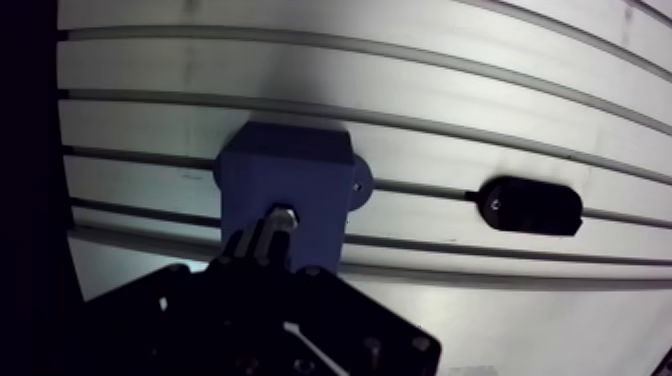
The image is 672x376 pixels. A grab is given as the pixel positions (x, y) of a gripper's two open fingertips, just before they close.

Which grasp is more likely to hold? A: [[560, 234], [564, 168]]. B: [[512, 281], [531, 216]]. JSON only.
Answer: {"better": "A", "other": "finger_hits_object"}

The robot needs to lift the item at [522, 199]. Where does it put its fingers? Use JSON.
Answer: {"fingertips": [[532, 245], [548, 161]]}

